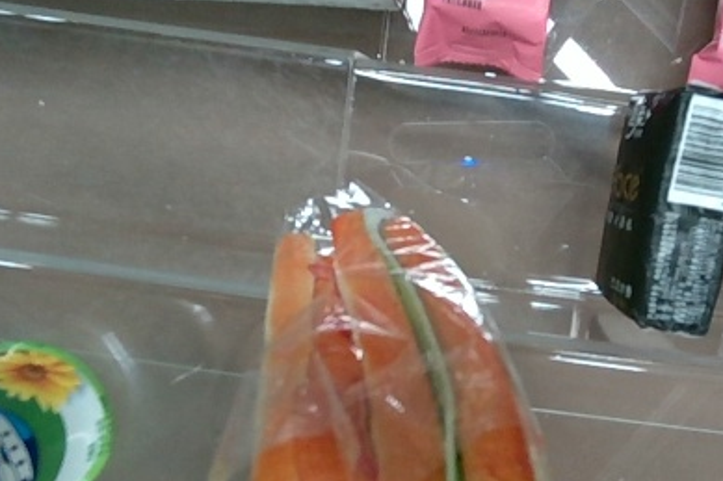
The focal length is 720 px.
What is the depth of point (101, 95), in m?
0.343
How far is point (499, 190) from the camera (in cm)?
34.9
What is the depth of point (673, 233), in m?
0.212
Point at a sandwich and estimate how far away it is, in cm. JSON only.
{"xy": [391, 424], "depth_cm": 12.9}
